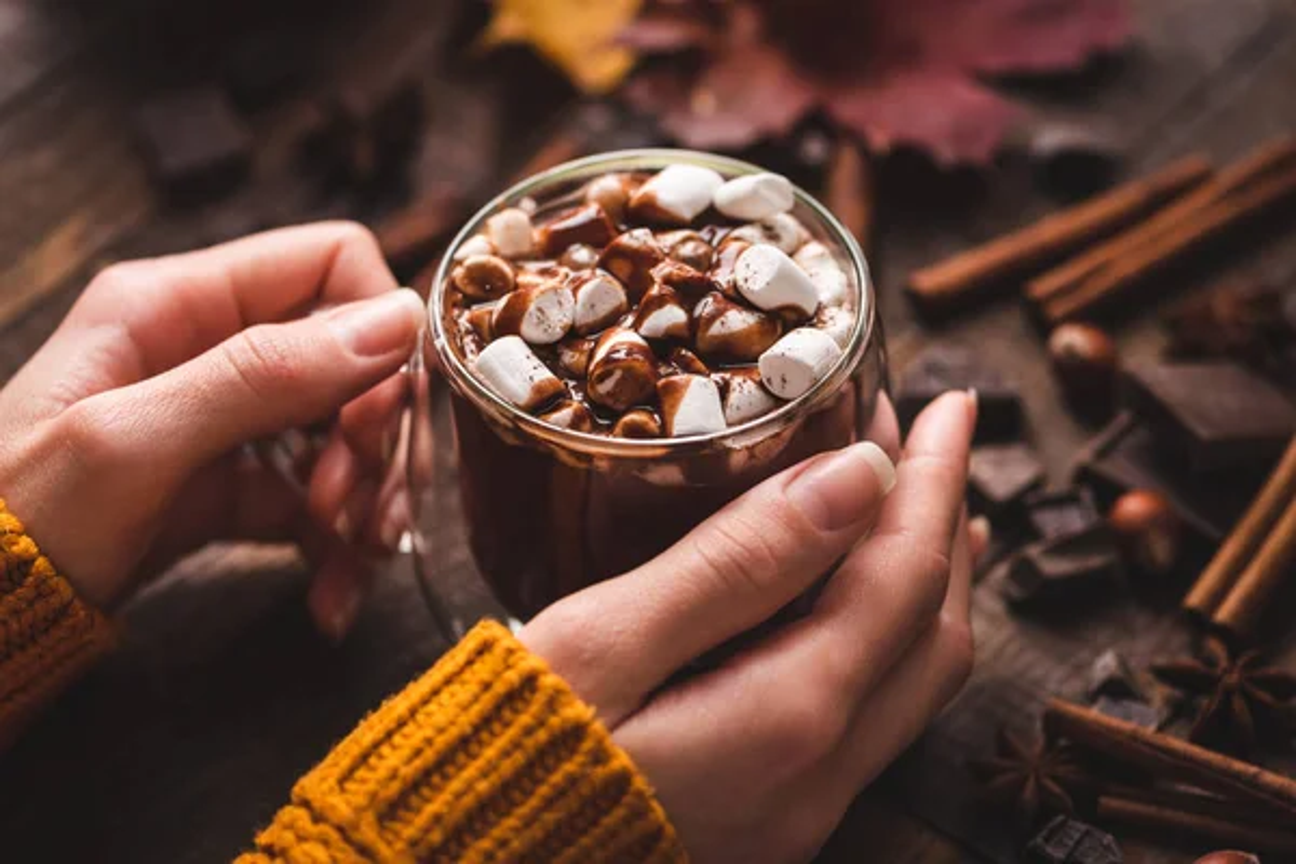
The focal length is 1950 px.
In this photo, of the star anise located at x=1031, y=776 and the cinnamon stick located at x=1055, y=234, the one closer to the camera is the star anise.
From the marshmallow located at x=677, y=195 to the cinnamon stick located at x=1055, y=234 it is 16 centimetres.
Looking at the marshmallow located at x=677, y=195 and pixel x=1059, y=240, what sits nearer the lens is the marshmallow located at x=677, y=195.
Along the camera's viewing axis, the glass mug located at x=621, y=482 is 35 centimetres out.
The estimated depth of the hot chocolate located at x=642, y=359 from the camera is 34 centimetres.
